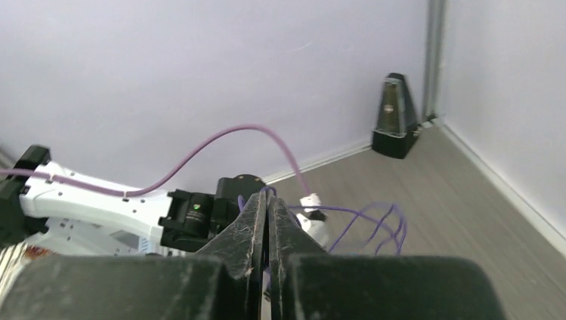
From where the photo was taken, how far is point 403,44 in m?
0.776

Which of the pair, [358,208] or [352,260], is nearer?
[352,260]

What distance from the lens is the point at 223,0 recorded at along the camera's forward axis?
626mm

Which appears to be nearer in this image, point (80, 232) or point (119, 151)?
point (80, 232)

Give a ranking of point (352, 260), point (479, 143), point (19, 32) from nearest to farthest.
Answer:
point (352, 260)
point (19, 32)
point (479, 143)

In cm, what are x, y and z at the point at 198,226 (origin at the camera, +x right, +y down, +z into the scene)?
(-11.3, 8.8, 43.0)

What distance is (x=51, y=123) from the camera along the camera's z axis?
70.5cm

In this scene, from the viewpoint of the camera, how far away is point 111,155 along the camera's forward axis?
79.5cm

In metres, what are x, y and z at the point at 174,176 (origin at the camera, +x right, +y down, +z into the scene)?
(-0.296, 0.045, 0.884)

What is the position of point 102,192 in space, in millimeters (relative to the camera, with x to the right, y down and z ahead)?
(-241, 43, 427)

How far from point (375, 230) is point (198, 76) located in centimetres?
50.7

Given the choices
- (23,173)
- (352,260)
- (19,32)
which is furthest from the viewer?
(19,32)

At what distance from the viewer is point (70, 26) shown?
593 mm

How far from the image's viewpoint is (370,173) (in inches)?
32.00

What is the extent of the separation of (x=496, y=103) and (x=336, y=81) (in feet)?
1.109

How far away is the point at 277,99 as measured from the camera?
0.798m

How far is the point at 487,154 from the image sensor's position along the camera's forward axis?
29.36 inches

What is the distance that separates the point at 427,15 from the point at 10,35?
84.1 cm

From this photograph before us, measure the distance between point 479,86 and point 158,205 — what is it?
2.211ft

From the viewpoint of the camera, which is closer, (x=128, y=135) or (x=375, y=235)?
(x=375, y=235)

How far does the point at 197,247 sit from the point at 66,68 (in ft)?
1.577

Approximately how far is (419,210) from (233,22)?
1.820 feet

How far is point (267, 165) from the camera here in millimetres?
932
